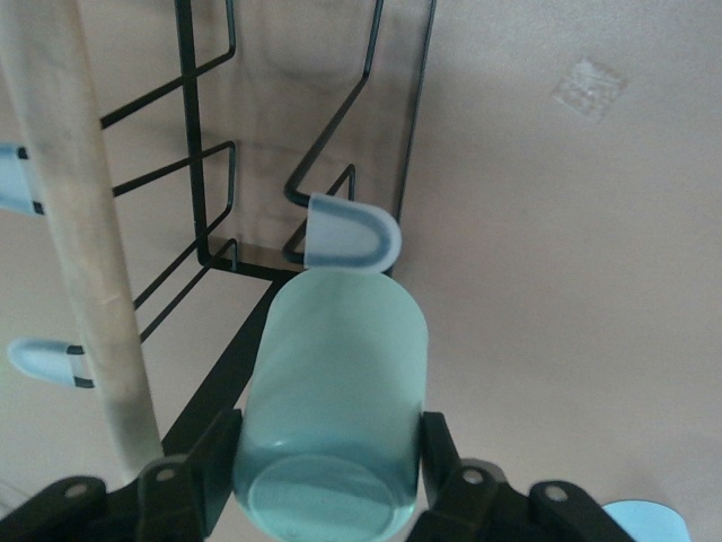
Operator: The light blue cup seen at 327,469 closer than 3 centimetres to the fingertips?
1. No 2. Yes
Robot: 1.
